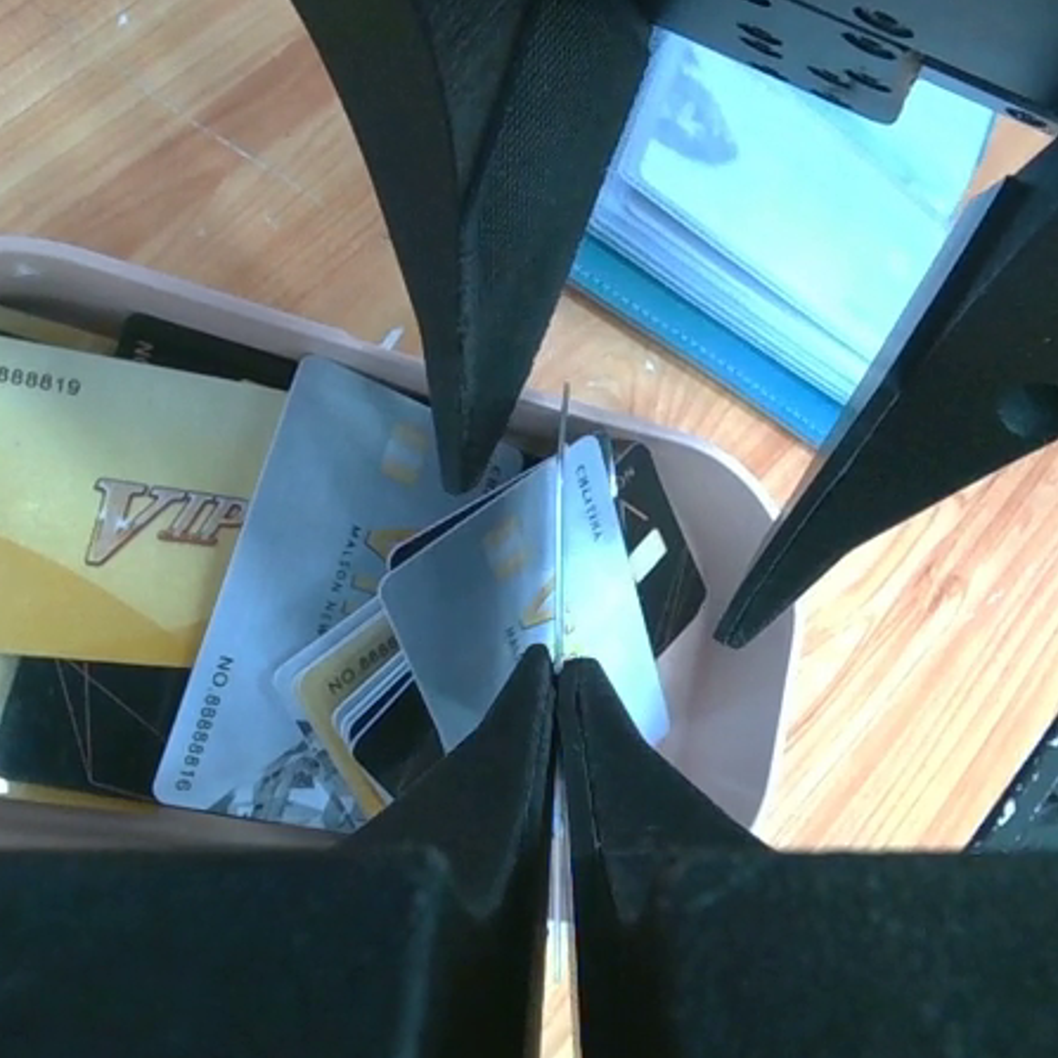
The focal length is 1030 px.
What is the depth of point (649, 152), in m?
0.24
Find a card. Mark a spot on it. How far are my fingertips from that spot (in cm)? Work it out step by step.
Where the fingertips would meet: at (564, 668), depth ~ 14.9 cm
Card: at (60, 465), depth ~ 17.8 cm
Ahead = object depth - fingertip depth = 17.8 - 14.9 = 2.9 cm
Right of the fingertips ~ -8.8 cm
Down from the fingertips ~ -3.2 cm
Total distance = sqrt(ahead**2 + right**2 + down**2) = sqrt(2.9**2 + (-8.8)**2 + (-3.2)**2) = 9.8 cm
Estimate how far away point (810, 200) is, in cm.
25.7
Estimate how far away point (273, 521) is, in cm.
18.8
